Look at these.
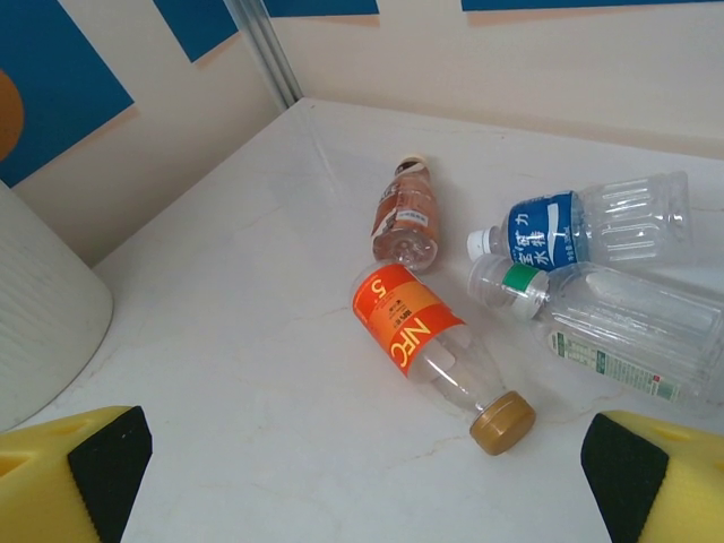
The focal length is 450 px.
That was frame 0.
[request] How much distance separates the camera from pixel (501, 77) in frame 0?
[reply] Approximately 488 mm
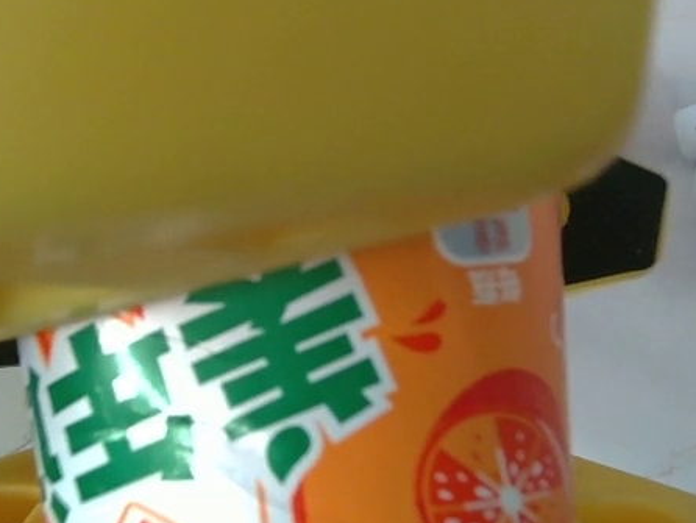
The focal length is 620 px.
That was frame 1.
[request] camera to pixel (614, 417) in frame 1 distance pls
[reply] Approximately 278 mm
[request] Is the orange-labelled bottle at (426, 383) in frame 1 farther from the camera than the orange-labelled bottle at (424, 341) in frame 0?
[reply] No
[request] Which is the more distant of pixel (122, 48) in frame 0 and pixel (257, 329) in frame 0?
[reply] Pixel (122, 48) in frame 0
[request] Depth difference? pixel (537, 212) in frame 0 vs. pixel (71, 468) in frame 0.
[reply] Approximately 263 mm
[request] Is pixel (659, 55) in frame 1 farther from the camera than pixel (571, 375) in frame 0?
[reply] Yes
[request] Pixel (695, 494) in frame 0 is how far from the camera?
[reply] Approximately 65 mm
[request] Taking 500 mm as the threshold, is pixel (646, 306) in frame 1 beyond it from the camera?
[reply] No
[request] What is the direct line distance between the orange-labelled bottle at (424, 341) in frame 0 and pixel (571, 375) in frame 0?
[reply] Approximately 108 mm
